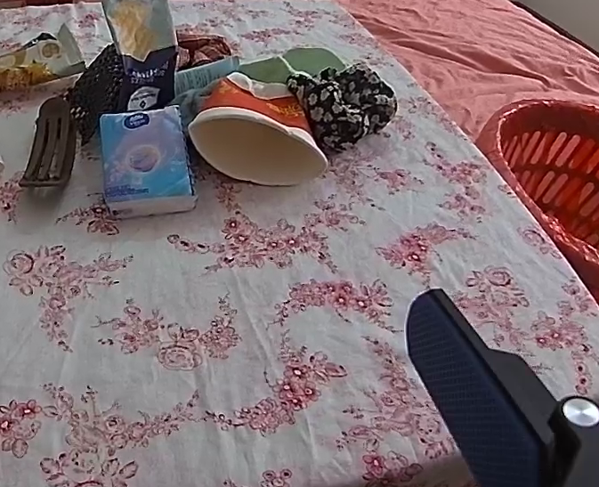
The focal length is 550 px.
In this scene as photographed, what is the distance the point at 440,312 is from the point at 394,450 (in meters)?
0.154

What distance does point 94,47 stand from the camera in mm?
492

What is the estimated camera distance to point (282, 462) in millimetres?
228

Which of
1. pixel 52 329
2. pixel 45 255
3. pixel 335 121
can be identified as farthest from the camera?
pixel 335 121

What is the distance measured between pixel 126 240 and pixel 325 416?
0.500 feet

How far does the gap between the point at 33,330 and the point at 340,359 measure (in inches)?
6.05

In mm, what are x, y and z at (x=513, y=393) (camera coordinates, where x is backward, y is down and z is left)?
(-86, 26, -37)

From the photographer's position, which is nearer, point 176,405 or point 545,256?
point 176,405

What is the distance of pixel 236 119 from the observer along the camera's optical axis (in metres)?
0.339

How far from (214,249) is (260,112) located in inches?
3.76

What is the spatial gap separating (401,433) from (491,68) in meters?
1.191

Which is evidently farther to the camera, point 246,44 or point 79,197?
point 246,44

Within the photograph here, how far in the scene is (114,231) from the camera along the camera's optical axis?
313 millimetres

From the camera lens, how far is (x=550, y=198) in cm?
61.1

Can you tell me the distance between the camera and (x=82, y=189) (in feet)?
1.099

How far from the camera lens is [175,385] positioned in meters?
0.247

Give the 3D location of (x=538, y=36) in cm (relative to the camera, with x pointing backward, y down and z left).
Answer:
(-147.2, -57.3, -74.8)

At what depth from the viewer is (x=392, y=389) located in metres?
0.264

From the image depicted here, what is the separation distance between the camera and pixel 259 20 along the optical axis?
0.589 metres

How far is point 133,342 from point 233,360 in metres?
0.050

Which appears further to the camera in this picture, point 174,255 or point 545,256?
point 545,256

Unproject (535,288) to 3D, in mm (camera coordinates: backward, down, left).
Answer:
(-327, 33, -150)

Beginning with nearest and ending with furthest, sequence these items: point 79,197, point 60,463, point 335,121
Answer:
point 60,463, point 79,197, point 335,121
